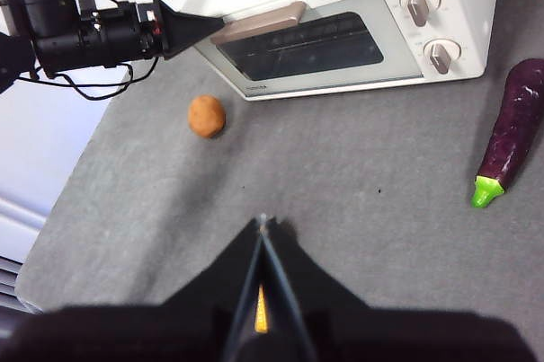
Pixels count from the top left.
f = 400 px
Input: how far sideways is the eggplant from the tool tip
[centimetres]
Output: Estimate: 25.2 cm right.
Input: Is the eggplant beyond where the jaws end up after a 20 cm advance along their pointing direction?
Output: Yes
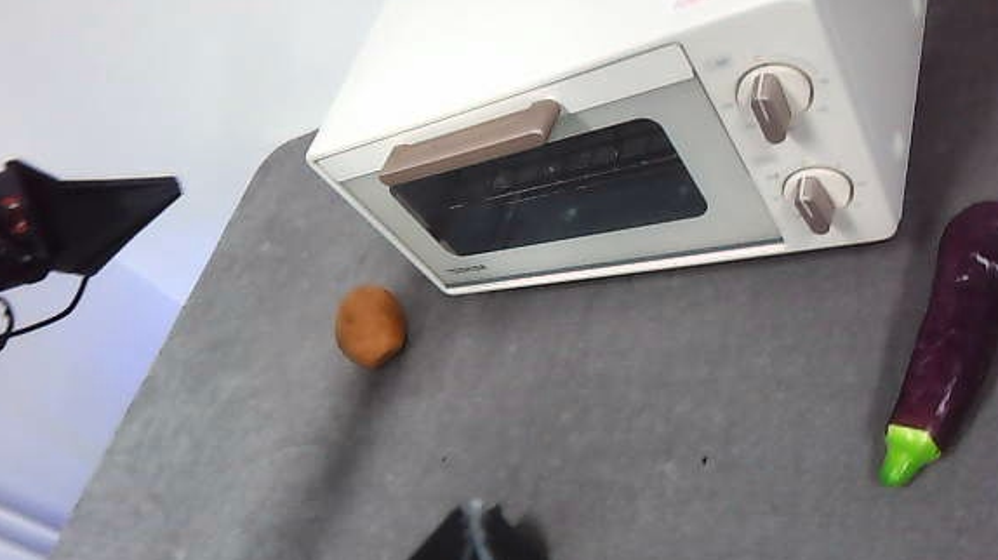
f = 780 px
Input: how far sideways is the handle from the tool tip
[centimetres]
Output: Estimate: 2.5 cm right.
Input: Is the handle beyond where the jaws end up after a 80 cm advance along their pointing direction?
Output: No
